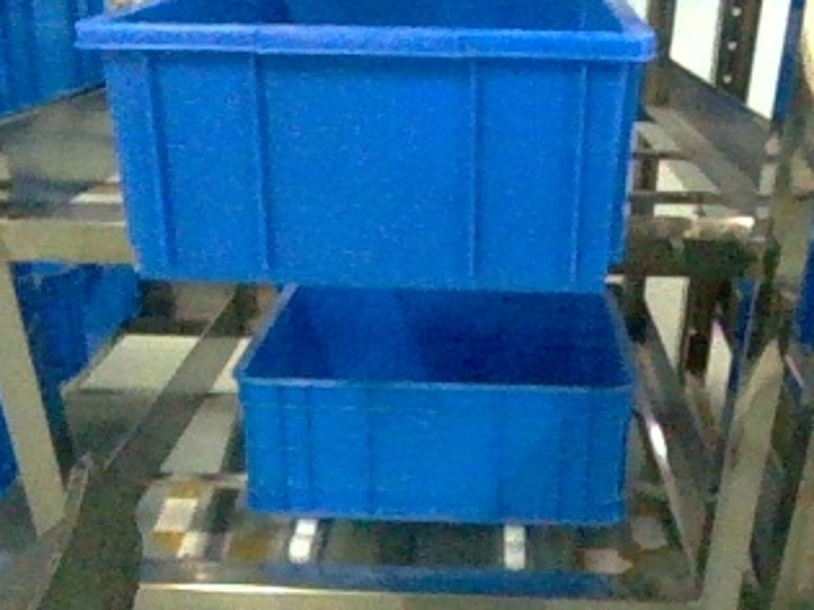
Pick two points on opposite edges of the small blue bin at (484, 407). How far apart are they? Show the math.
Real span ≈ 40.5 cm
Opposite edges: (241, 404), (628, 409)
Span in the image = sqrt((628 - 241)^2 + (409 - 404)^2) = 387 px
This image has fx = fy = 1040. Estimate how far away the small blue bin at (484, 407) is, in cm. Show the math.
Depth = focal length * real span / span in the image = 1040 * 40.5 / 387 = 108.8 cm
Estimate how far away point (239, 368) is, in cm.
110.9
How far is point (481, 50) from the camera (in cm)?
61.0
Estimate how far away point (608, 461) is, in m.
1.10
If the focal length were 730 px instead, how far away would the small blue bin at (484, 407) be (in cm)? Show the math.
Depth = focal length * real span / span in the image = 730 * 40.5 / 387 = 76.4 cm
